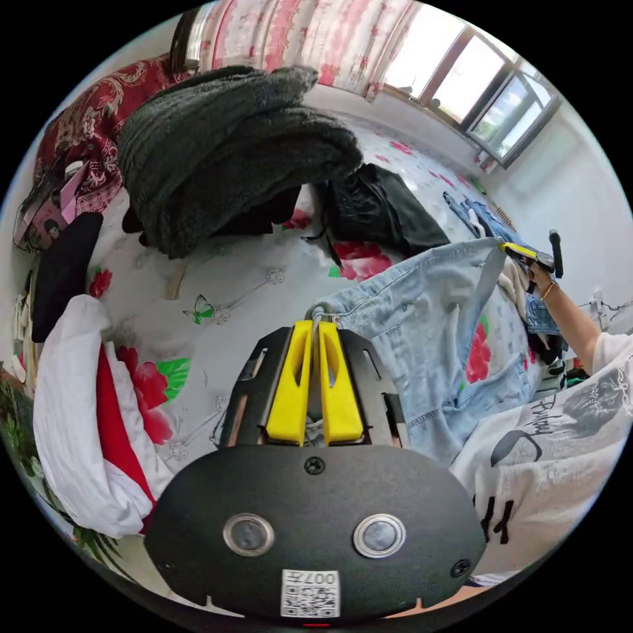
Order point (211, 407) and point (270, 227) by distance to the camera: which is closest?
point (211, 407)
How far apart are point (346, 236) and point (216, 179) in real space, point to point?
approximately 24.2 cm
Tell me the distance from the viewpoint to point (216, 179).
approximately 14.3 cm
